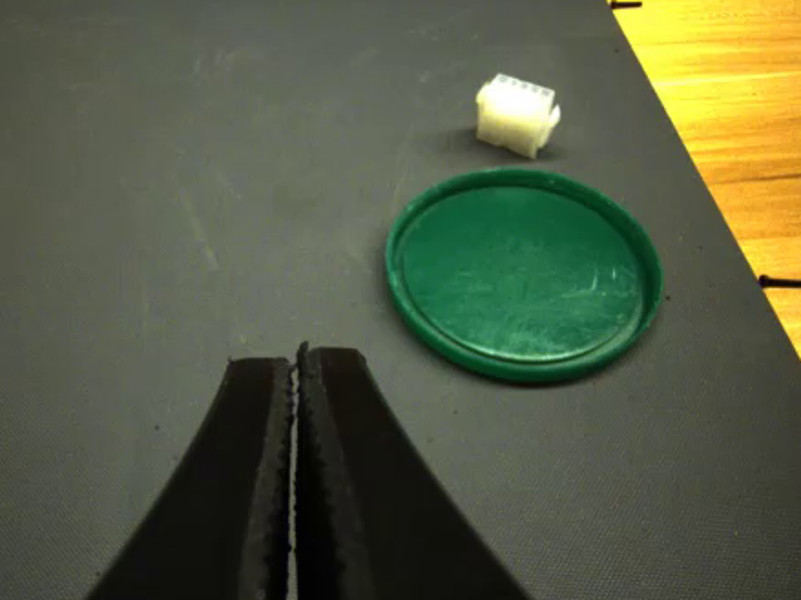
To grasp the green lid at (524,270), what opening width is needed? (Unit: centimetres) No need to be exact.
about 8 cm
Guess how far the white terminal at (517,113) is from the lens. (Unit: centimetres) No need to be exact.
about 37 cm
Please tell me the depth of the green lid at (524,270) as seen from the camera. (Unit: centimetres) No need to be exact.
about 33 cm
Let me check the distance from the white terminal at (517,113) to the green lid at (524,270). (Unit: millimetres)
about 63 mm
